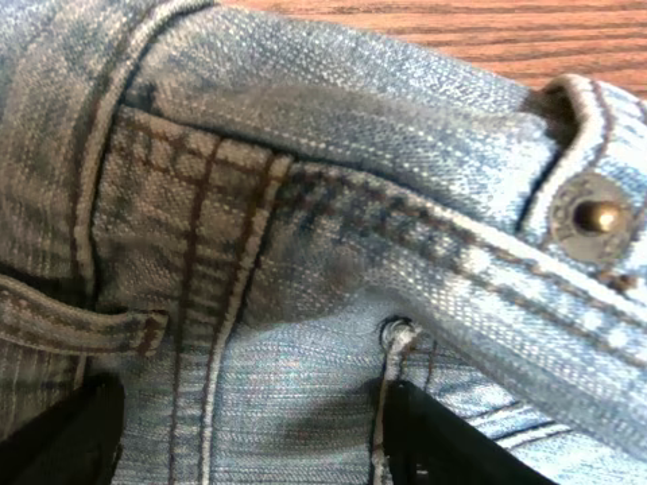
If the camera were rotated 180 degrees about its viewing axis, would the round brass-coloured rivet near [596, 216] appear to the right of the gripper?
No.

I want to add a text label beside the round brass-coloured rivet on its side away from the gripper. Should it go to the right or left of the round brass-coloured rivet?
Right.

